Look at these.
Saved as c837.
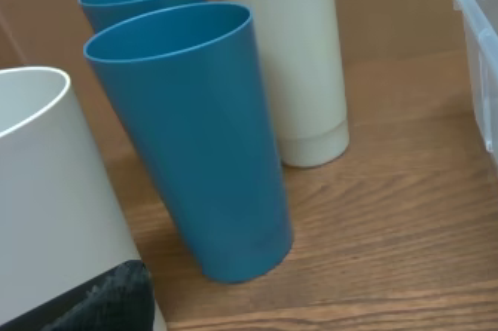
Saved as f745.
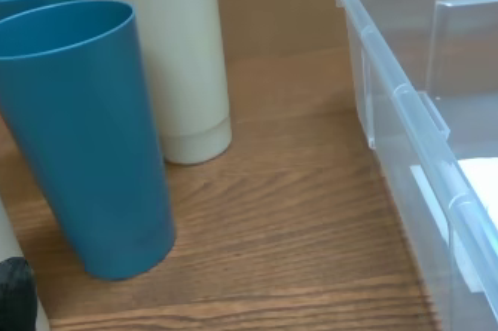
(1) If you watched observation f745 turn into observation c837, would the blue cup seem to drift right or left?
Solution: right
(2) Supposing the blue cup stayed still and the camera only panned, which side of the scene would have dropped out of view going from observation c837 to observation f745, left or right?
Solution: left
